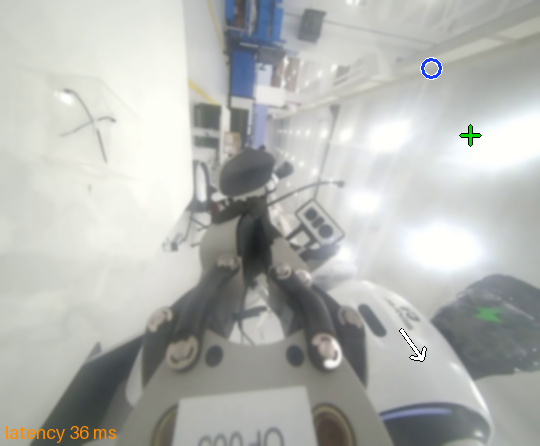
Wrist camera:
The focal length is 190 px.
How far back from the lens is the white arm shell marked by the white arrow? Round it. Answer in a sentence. Its depth is about 0.3 metres.
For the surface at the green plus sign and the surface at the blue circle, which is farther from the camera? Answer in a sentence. The surface at the blue circle is further.
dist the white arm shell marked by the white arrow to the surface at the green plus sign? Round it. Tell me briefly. 4.2 metres or so.
